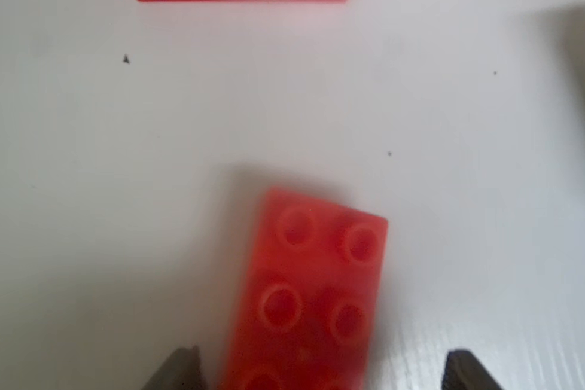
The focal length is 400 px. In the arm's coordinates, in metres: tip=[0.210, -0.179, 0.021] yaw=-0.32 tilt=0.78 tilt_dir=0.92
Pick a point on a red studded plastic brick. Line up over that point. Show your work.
Red studded plastic brick: pixel (309, 315)
Spot straight below the gripper: (324, 370)
Gap right in the picture ≈ -0.006 m
Gap up in the picture ≈ 0.013 m
Picture right, in the arm's axes = (cos(yaw), sin(yaw)) = (cos(-0.32), sin(-0.32)) = (0.949, -0.315)
Picture up, in the arm's axes = (-sin(yaw), cos(yaw)) = (0.315, 0.949)
Move = gap right × picture right + gap up × picture up = -0.006 × (0.949, -0.315) + 0.013 × (0.315, 0.949) = (-0.002, 0.014) m
New position = tip + move = (0.210, -0.179) + (-0.002, 0.014) = (0.208, -0.165) m
Length of the move = √((-0.002)² + 0.014²) = 0.014 m
Lined up to begin with (within 0.02 m)? 0.014 < 0.02, so yes
